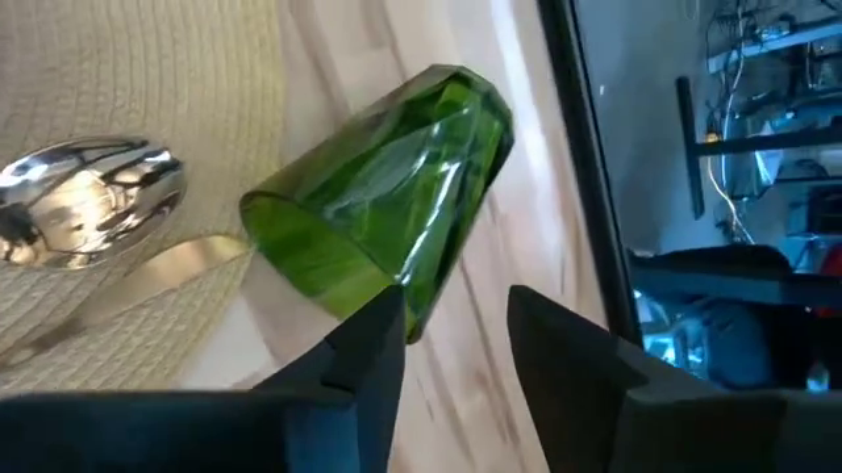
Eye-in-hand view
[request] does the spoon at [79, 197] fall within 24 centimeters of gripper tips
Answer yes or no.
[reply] Yes
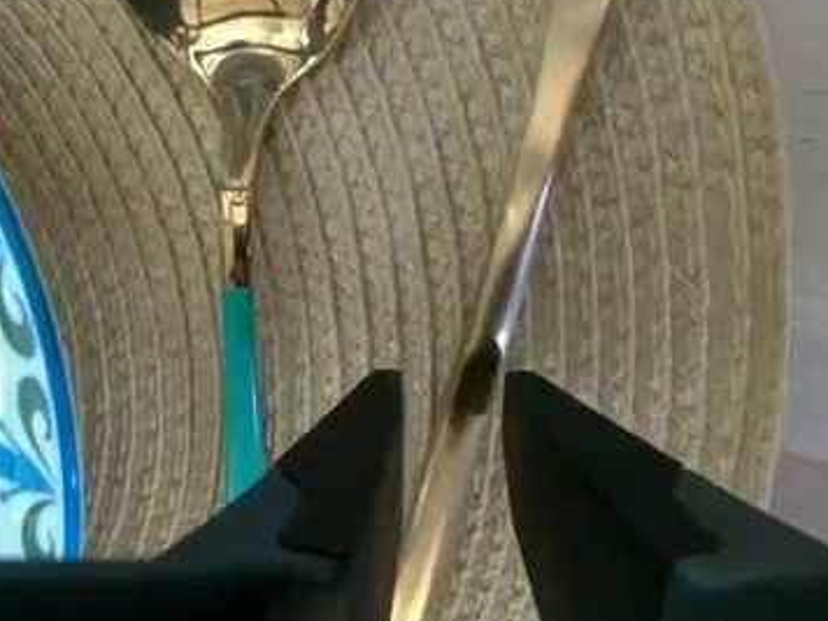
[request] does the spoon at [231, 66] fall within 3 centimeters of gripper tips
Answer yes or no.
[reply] No
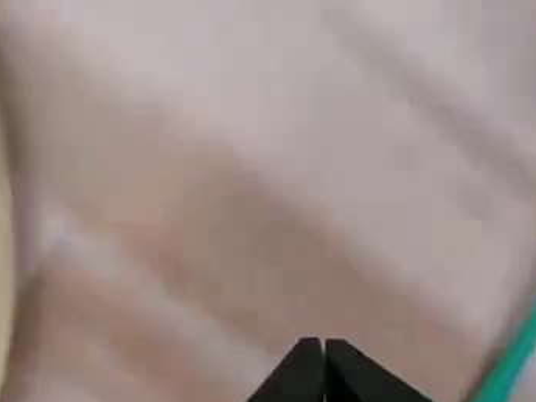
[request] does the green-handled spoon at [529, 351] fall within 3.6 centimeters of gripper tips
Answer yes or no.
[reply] No
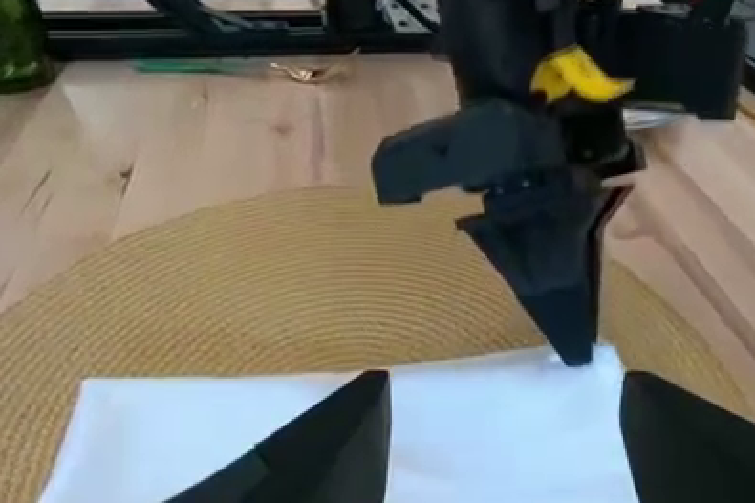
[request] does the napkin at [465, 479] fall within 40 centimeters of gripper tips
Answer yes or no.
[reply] Yes
